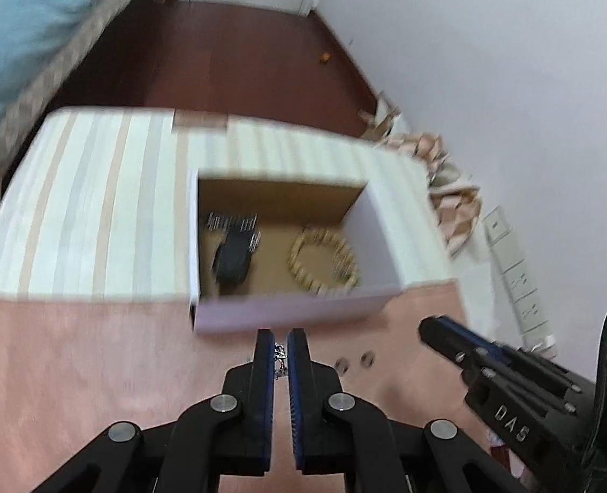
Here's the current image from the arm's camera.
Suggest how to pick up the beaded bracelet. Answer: Pinch the beads gently and lift slowly.
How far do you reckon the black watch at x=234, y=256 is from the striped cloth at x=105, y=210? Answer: 16.2 cm
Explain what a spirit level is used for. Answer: A spirit level is used to check whether a surface is perfectly horizontal or vertical.
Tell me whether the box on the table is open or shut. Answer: The box is open at the top.
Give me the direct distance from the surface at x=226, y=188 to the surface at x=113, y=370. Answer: 19.1 cm
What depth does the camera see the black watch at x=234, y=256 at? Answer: 25.9 cm
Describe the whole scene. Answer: A robot gripper with black jaws is held over a surface partly covered by a striped cloth, with a small box holding a couple of items. Behind it is a dark reddish-brown floor, with a pale wall on the right and something light blue at the upper left.
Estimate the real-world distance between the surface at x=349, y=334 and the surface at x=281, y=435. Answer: 12.0 cm
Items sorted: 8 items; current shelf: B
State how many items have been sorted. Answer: 8 items.
